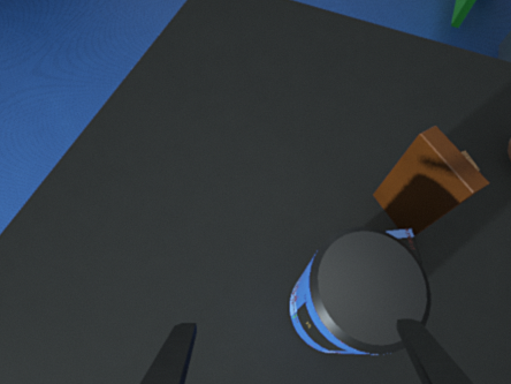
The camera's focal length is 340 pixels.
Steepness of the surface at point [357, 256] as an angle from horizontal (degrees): 0
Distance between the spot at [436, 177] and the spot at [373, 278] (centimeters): 10.5
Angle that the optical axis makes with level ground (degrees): 66
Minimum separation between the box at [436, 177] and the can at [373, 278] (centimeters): 6.6
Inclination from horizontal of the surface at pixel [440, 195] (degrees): 90
